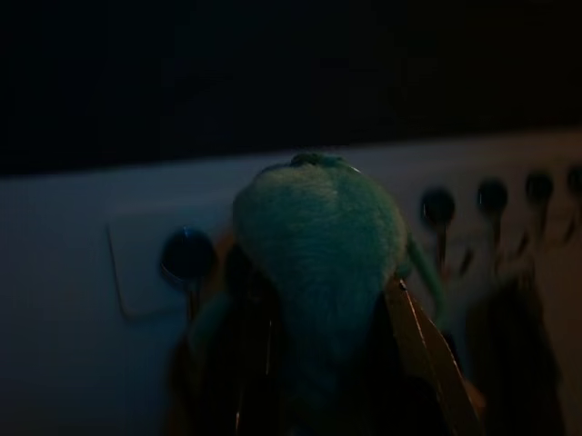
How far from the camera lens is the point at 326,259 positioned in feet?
0.26

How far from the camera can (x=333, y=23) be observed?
195 millimetres

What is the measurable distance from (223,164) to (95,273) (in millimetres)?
66

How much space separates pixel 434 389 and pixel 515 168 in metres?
0.20

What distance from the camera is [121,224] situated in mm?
143

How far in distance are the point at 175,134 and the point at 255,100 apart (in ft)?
0.13

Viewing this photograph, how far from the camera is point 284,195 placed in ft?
0.29

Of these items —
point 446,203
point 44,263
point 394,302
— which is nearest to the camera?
point 394,302

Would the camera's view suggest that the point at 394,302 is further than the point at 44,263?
No

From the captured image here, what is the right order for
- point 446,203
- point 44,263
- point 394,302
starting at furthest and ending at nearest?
point 446,203, point 44,263, point 394,302

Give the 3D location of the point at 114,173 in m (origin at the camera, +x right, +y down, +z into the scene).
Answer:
(-0.071, -0.017, 0.145)

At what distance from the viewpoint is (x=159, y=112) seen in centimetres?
15.2

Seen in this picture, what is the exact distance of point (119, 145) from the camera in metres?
0.15

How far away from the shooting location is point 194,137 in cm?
15.8

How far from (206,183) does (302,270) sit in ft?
0.30

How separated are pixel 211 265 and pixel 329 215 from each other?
8.3cm

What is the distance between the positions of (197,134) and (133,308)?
0.246ft

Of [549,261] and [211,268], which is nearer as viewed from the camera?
[211,268]

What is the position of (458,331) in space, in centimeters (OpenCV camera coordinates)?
(8.7, 6.2, 19.7)

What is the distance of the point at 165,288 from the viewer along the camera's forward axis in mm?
145

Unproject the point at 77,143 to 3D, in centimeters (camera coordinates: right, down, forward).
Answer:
(-8.2, -2.8, 14.0)

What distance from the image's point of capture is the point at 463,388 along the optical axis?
0.07m

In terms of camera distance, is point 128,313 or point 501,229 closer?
point 128,313
